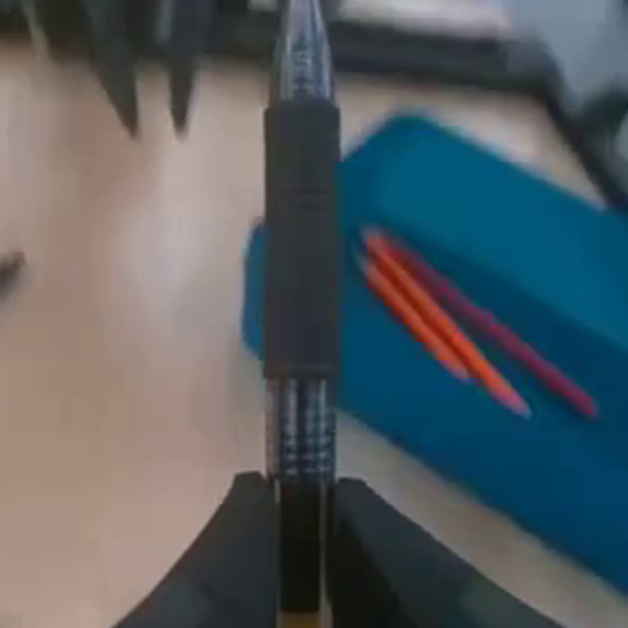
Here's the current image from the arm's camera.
Operator: Judging from the image, how far is the blue bin at column 550, row 266 from the black rubber grip at column 300, row 120?
[A] 40.2 cm
[B] 59.3 cm
Robot: [A] 40.2 cm
Operator: Longest side of the black rubber grip at column 300, row 120 — how long?
[A] 0.4 cm
[B] 0.9 cm
[C] 3.4 cm
[D] 1.7 cm
Robot: [C] 3.4 cm
Operator: What is the depth value of the black rubber grip at column 300, row 120?
[A] 9.1 cm
[B] 4.6 cm
Robot: [A] 9.1 cm
